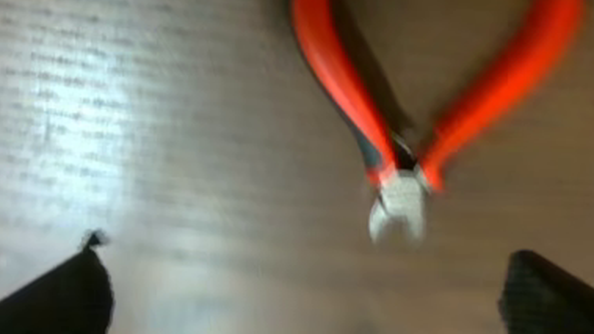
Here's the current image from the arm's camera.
How long is a straight line from the fingertips to the pliers? Reply in plain English.

The distance separating the pliers from the fingertips is 8.1 centimeters.

